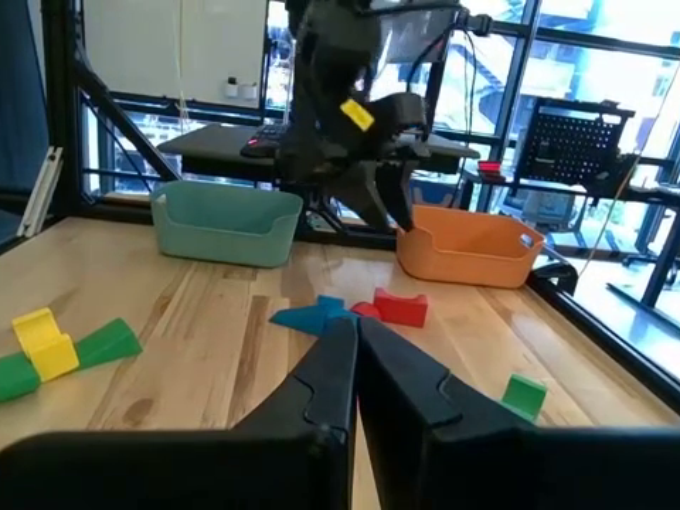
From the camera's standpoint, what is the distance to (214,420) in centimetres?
33.5

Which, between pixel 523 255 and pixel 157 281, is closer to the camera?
pixel 157 281

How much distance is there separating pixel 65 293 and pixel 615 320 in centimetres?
311.8

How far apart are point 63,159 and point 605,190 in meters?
2.491

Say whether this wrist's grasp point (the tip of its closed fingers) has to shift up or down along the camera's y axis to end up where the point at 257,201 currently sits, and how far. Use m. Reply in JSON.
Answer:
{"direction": "up", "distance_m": 0.101}

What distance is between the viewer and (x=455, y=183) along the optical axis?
9.749 feet

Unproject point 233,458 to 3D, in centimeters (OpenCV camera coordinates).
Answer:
(-0.8, 1.6, 3.5)

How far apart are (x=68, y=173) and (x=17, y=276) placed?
24.3 cm

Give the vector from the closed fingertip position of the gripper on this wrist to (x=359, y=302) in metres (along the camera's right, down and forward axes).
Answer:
(0.016, 0.034, 0.409)

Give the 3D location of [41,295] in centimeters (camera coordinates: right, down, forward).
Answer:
(-31.2, 4.2, 46.3)

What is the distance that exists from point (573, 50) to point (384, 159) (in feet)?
11.909

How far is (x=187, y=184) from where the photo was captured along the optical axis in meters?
0.683

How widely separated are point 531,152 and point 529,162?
0.049 m

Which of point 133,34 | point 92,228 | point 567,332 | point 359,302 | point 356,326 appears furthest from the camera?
point 133,34

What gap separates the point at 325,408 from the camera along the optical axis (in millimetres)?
64

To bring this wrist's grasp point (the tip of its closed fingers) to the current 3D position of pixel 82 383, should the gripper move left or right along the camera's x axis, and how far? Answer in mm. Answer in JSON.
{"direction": "left", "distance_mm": 206}

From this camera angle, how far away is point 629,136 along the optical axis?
234.6cm

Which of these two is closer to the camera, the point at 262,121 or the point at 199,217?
the point at 199,217

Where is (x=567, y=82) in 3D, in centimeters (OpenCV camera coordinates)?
(168.7, -128.2, 350.8)

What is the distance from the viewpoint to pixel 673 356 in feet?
8.252

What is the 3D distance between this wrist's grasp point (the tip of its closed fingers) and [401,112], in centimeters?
38.3

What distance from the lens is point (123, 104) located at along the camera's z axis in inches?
118.30

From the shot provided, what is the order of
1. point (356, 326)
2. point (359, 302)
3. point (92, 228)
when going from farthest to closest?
point (92, 228)
point (359, 302)
point (356, 326)

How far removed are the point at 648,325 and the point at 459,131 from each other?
71.46 inches

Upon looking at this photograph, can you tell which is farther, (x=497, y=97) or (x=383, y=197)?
(x=497, y=97)

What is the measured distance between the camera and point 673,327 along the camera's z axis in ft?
9.399

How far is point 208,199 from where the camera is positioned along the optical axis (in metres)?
0.698
